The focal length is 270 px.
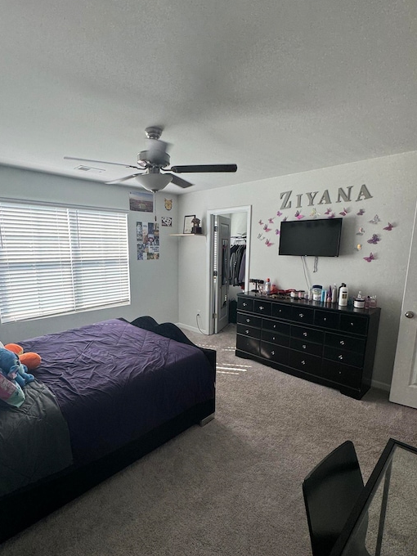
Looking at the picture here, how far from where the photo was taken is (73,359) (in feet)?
7.15

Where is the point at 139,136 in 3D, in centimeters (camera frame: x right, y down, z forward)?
(-60, -119, 241)

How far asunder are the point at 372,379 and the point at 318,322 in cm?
92

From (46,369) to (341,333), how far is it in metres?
2.81

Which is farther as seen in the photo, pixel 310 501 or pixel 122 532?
pixel 122 532

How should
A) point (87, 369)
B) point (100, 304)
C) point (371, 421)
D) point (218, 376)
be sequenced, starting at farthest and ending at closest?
point (100, 304), point (218, 376), point (371, 421), point (87, 369)

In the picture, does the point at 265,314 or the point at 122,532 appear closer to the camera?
the point at 122,532

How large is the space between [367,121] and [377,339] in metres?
2.18

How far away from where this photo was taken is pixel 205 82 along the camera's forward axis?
1.68m

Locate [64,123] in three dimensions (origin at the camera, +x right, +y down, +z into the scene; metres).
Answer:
(-1.12, -1.17, 2.13)

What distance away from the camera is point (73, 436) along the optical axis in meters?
1.49

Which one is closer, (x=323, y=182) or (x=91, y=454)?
(x=91, y=454)

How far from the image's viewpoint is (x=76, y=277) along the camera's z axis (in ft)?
12.8

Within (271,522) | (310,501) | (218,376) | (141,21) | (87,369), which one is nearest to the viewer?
(310,501)

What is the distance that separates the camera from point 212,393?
2.38 m

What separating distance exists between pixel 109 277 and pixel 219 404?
2.63 metres

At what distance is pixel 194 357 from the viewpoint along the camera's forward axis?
229cm

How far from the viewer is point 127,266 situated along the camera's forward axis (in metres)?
4.45

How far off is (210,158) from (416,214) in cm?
202

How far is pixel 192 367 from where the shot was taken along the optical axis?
7.31 feet

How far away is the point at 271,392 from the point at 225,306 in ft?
7.95

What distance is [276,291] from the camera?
3770 millimetres

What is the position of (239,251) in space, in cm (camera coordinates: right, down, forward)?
(54, -45, 501)
